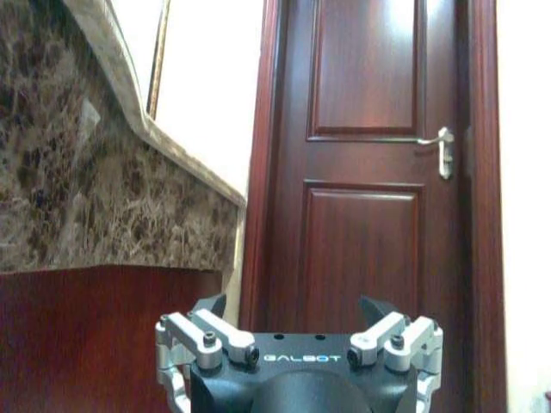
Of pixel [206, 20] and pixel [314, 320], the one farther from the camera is pixel [206, 20].
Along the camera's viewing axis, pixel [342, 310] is 40.4 in out.
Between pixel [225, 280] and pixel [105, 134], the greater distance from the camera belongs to pixel [225, 280].
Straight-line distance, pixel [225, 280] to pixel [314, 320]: 13.8 in.
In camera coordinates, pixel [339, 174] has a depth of 42.9 in.
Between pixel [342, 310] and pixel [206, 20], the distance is 43.3 in.
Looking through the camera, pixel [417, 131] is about 41.3 in away.
